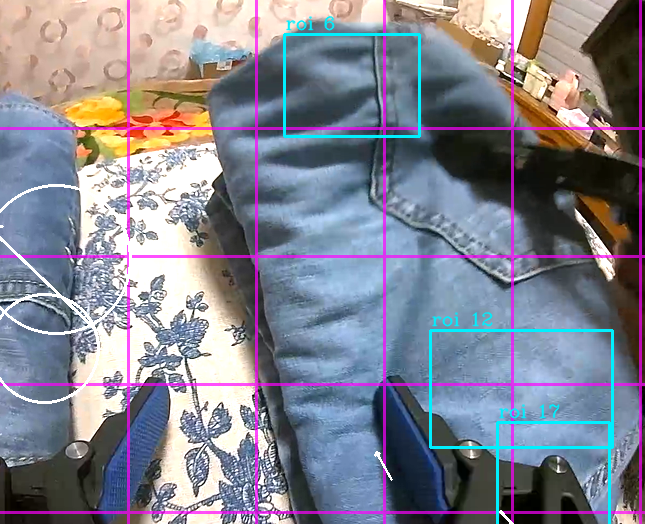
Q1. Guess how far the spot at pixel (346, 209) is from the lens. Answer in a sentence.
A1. The spot at pixel (346, 209) is at a depth of 133 millimeters.

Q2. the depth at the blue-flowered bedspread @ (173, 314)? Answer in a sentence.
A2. Looking through the camera, the blue-flowered bedspread @ (173, 314) is about 143 millimeters away.

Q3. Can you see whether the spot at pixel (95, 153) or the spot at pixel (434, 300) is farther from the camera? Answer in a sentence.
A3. Between the spot at pixel (95, 153) and the spot at pixel (434, 300), the more distant from the lens is the spot at pixel (95, 153).

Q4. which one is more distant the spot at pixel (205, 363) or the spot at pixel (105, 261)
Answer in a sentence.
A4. Of the spot at pixel (205, 363) and the spot at pixel (105, 261), the more distant from the viewpoint is the spot at pixel (105, 261).

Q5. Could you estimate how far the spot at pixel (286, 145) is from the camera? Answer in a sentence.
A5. The spot at pixel (286, 145) lies at roughly 126 millimeters from the camera.

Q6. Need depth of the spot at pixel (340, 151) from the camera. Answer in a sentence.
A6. The spot at pixel (340, 151) lies at roughly 134 millimeters from the camera.

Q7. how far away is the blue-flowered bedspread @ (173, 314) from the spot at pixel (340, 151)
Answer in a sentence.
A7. The blue-flowered bedspread @ (173, 314) lies at a distance from the spot at pixel (340, 151) of about 105 millimeters.

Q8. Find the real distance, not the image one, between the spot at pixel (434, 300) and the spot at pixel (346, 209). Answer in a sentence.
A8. The actual distance between the spot at pixel (434, 300) and the spot at pixel (346, 209) is close to 50 millimeters.

